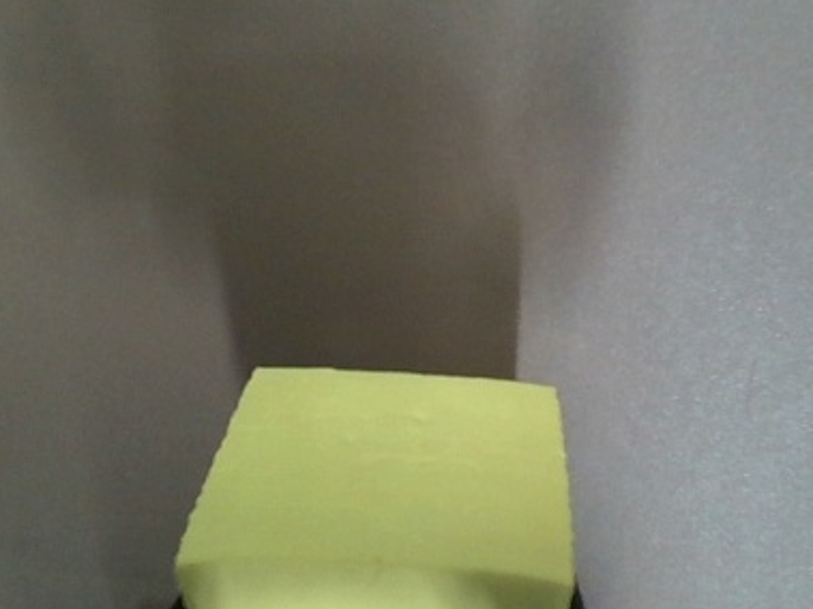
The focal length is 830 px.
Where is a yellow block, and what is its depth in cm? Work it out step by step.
Pixel: (376, 558)
Opposite edges: (181, 587), (571, 587)
Size in the image = 571 - 181 = 390 px
True size ~ 5.9 cm
Distance = focal length * true size / size in the image = 830 * 5.9 / 390 = 12.6 cm
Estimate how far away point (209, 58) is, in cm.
19.3
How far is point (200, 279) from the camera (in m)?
0.21
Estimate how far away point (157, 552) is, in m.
0.25
